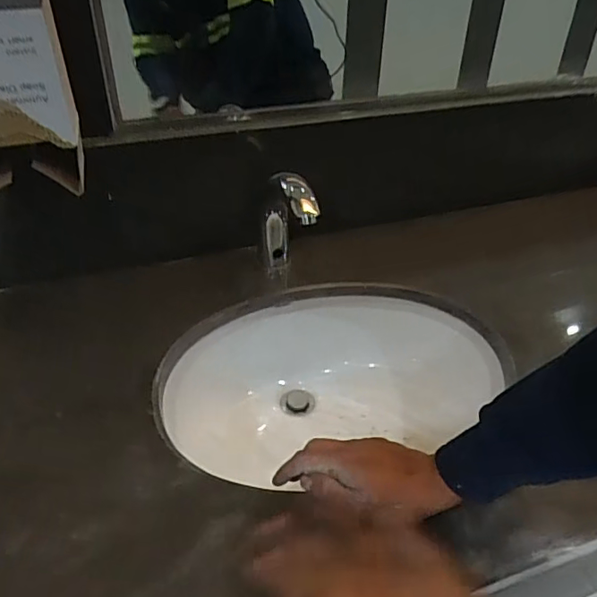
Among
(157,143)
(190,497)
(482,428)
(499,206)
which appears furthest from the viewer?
(499,206)

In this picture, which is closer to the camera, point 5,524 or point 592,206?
point 5,524

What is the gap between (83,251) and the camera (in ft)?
2.522

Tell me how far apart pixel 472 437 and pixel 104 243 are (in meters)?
0.566

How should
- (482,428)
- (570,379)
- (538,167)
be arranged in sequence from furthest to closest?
(538,167) → (482,428) → (570,379)

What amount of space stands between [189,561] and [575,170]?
1112 mm

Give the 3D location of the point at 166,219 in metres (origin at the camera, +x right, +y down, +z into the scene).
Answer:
(-0.208, -0.124, 0.832)

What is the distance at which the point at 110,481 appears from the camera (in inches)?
20.49

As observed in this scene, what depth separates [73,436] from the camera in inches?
22.07

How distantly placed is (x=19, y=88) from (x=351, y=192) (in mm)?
609

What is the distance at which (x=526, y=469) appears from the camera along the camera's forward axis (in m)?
0.441

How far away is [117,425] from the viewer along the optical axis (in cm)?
57.2

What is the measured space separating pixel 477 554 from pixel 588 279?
2.432 ft

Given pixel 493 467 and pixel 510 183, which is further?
pixel 510 183

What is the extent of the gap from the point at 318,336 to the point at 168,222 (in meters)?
0.305

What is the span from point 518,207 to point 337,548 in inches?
31.84

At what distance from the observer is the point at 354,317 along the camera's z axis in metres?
0.879

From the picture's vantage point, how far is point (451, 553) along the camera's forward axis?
1.504 ft

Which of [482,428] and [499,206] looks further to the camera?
[499,206]

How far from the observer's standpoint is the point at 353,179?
96.8cm

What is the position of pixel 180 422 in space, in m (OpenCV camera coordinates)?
(-0.163, 0.170, 0.738)

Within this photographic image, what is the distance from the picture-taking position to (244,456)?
77.9cm

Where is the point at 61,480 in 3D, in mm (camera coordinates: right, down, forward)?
(-230, 176, 520)
